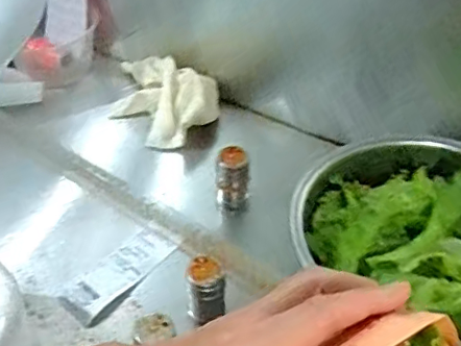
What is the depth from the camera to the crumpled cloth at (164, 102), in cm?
88.9
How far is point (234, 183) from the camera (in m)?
0.714
